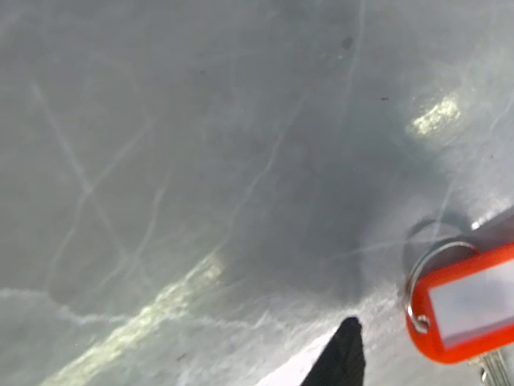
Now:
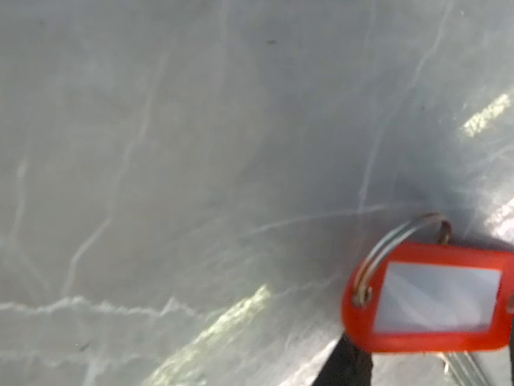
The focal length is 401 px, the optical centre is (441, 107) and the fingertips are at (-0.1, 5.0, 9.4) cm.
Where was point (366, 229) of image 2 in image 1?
[435, 254]
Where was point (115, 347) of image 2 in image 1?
[208, 358]
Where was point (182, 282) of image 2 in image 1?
[276, 298]
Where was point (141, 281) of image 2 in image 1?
[242, 297]
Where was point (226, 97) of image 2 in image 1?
[341, 141]
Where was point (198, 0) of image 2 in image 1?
[333, 62]
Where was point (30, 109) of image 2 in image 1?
[177, 143]
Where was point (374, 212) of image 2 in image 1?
[444, 240]
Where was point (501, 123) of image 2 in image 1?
out of view
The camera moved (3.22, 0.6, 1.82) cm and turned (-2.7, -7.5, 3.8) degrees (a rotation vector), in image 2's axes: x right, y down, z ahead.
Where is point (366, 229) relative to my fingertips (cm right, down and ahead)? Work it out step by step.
Match in image 1: (435, 254)
Lens distortion: small
With the camera's turn undone = (435, 254) rotated by (2.7, 7.5, -3.8) degrees = (496, 232)
Disparity in x = 496 - 366 = 130 px
Pixels from centre = 496 - 441 = 55 px
Depth = (focal length × move right - pixels from centre × move ahead) / disparity = (401 × 3.22 - 55 × 1.82) / 130 = (1291.22 - 100.1) / 130 = 1191.12 / 130 = 9.2 cm
Right of the camera ≈ -1.7 cm
Down from the camera ≈ 2.6 cm
Offset = (right, down, depth) - fingertips = (-1.7, 2.6, 9.2) - (-0.1, 5.0, 9.4) = (-1.6, -2.4, -0.2) cm
If I closed now, would that point be between the fingertips? no
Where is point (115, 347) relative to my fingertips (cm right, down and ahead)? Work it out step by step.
Match in image 1: (208, 358)
Lens distortion: small
With the camera's turn undone = (208, 358) rotated by (2.7, 7.5, -3.8) degrees = (293, 330)
Disparity in x = 293 - 115 = 178 px
Pixels from centre = 293 - 441 = -148 px
Depth = (focal length × move right - pixels from centre × move ahead) / disparity = (401 × 3.22 - (-148) × 1.82) / 178 = (1291.22 - (-269.36)) / 178 = 1560.58 / 178 = 8.8 cm
Right of the camera ≈ -7.1 cm
Down from the camera ≈ 4.9 cm
Offset = (right, down, depth) - fingertips = (-7.1, 4.9, 8.8) - (-0.1, 5.0, 9.4) = (-7.0, -0.1, -0.6) cm
If I closed now, would that point be between the fingertips? no
